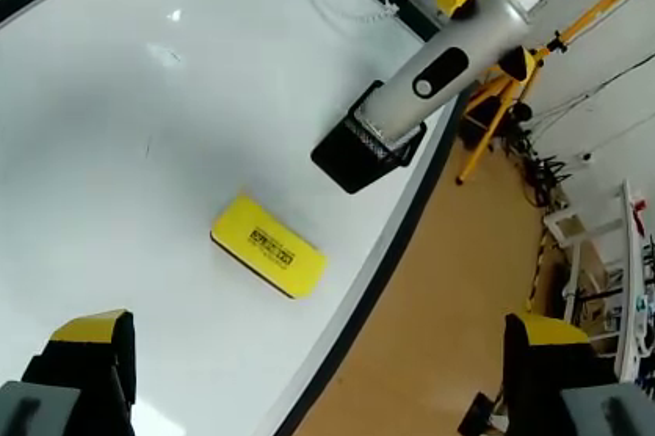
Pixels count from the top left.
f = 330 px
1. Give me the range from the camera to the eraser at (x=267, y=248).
29.6 cm.
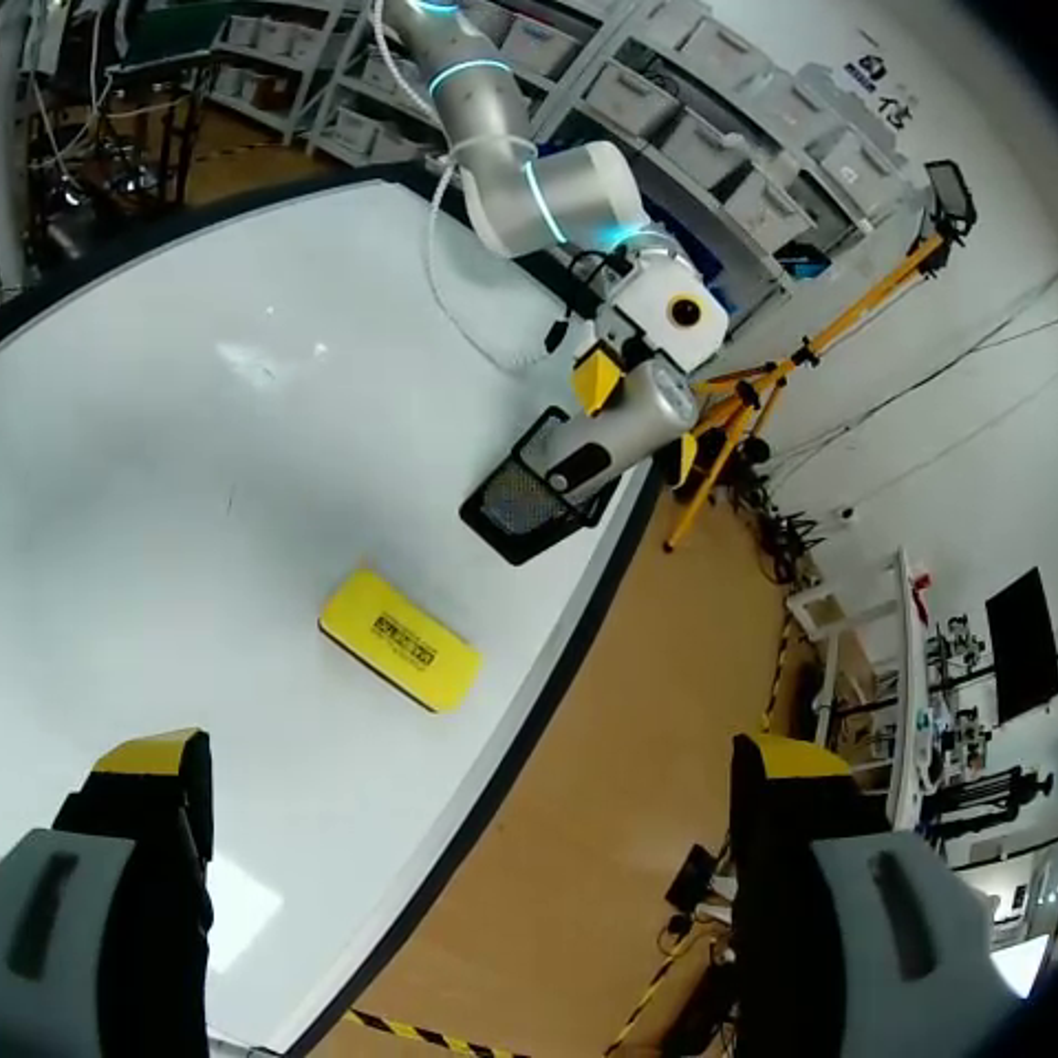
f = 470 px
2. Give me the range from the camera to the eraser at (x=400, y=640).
29.8 cm.
